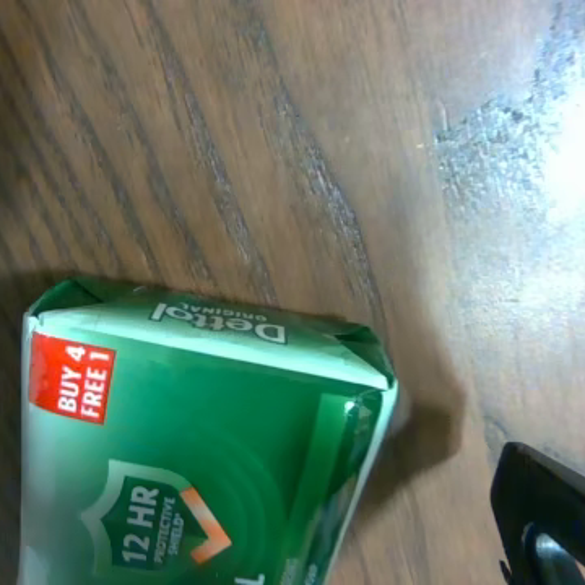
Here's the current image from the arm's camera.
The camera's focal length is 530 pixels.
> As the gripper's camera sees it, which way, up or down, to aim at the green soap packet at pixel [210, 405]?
Seen from the hand camera, aiming at the green soap packet at pixel [210, 405] calls for a shift up.
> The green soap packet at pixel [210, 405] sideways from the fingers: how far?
The left/right gap between the gripper fingers and the green soap packet at pixel [210, 405] measures 0.1 inches left.
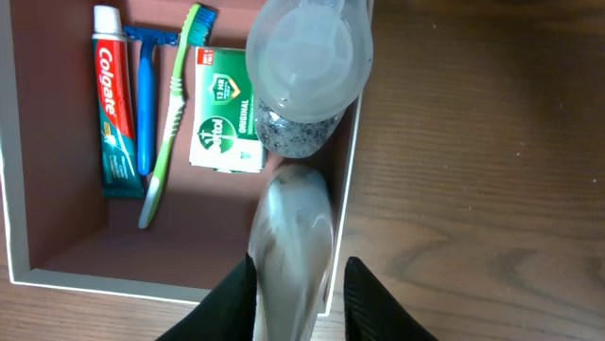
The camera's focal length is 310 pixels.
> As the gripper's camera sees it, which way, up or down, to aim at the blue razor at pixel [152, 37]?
Seen from the hand camera, aiming at the blue razor at pixel [152, 37] calls for a shift up.
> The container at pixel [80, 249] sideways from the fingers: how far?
The left/right gap between the gripper fingers and the container at pixel [80, 249] measures 6.3 inches left.
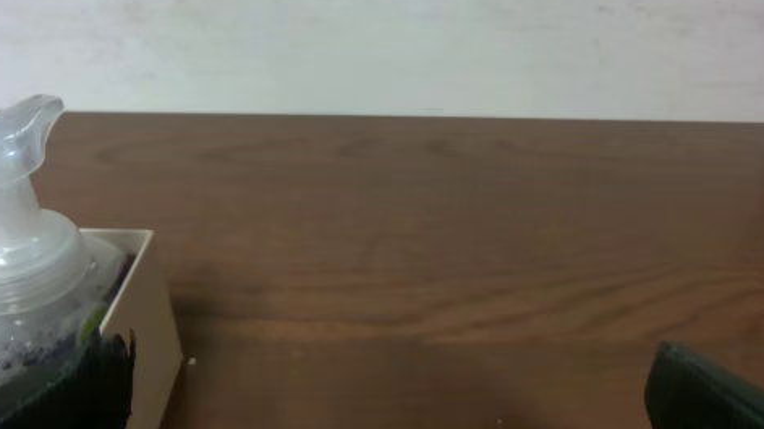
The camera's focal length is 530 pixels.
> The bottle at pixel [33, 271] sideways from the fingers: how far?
The left/right gap between the gripper fingers and the bottle at pixel [33, 271] measures 4.9 inches left.
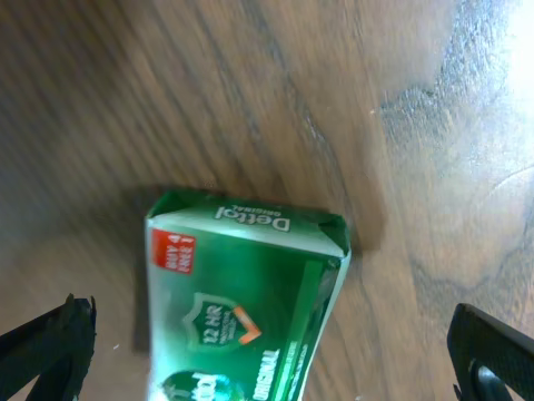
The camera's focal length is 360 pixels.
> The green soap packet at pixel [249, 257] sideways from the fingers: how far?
The left/right gap between the gripper fingers and the green soap packet at pixel [249, 257] measures 0.2 inches left.
